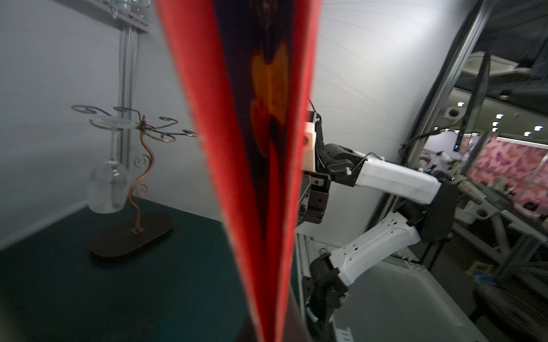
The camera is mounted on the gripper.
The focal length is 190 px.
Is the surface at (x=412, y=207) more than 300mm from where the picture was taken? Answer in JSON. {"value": true}
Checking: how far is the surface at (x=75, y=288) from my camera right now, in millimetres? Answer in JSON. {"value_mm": 404}
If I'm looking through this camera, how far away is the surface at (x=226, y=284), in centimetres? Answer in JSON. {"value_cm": 51.0}
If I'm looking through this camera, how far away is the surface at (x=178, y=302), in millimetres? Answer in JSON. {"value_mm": 436}
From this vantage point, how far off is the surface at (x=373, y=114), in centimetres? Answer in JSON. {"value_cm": 65.4}
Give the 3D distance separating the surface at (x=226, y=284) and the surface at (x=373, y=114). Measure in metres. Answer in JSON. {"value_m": 0.670}
